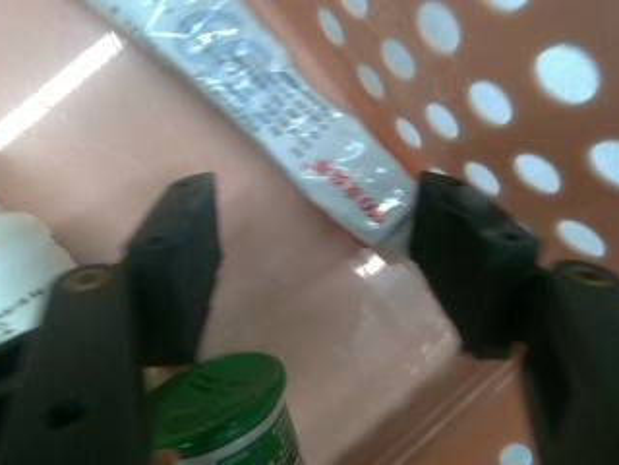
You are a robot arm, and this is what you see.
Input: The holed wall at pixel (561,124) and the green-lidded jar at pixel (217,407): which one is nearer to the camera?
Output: the holed wall
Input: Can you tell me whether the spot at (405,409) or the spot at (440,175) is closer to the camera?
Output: the spot at (440,175)
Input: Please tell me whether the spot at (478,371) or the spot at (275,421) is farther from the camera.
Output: the spot at (478,371)
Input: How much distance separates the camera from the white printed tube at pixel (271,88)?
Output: 9.9 centimeters
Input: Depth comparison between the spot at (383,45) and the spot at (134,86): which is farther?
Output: the spot at (134,86)
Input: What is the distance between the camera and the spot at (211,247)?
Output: 9.4 centimeters
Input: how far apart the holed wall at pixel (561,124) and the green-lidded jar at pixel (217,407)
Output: 8.1 centimeters
